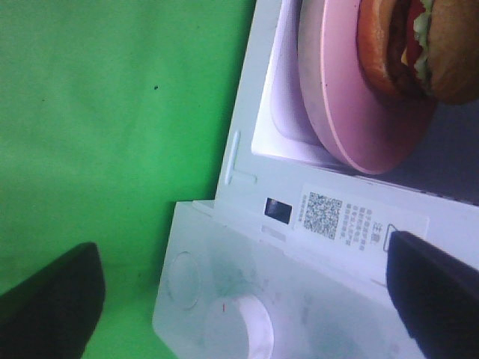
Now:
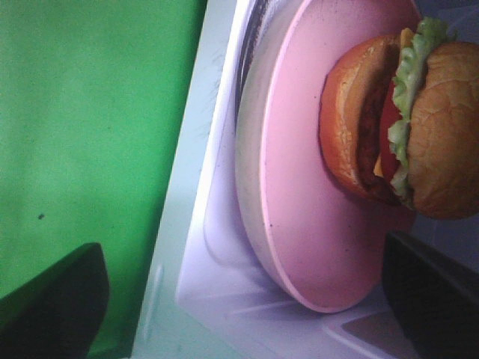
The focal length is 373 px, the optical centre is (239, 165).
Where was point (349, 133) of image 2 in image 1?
[382, 31]
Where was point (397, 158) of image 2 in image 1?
[420, 44]
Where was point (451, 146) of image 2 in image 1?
[462, 30]
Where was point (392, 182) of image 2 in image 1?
[415, 66]
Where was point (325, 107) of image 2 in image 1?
[361, 13]
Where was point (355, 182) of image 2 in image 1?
[385, 75]
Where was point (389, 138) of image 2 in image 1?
[414, 29]
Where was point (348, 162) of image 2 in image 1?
[380, 56]
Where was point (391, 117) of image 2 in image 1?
[416, 11]
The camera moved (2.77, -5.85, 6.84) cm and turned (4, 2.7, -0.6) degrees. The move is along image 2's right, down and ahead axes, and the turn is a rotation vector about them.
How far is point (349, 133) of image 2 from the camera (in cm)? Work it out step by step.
Same point in image 1: (382, 31)
Lens distortion: small
Corrected for the turn = (382, 31) rotated by (-4, -2.7, 0.6) degrees = (361, 63)
Disparity in y = 63 − 133 = -70 px
Pixels from centre = 63 − 165 = -102 px
Depth = (focal length × move down − pixels from centre × move ahead) / disparity = (373 × (-5.85) − (-102) × 6.84) / (-70) = (-2182.05 − (-697.68)) / (-70) = -1484.37 / (-70) = 21.2 cm
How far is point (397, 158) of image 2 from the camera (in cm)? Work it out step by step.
Same point in image 1: (420, 44)
Lens distortion: small
Corrected for the turn = (420, 44) rotated by (-4, -2.7, 0.6) degrees = (397, 76)
Disparity in y = 76 − 158 = -82 px
Pixels from centre = 76 − 165 = -89 px
Depth = (focal length × move down − pixels from centre × move ahead) / disparity = (373 × (-5.85) − (-89) × 6.84) / (-82) = (-2182.05 − (-608.76)) / (-82) = -1573.29 / (-82) = 19.2 cm
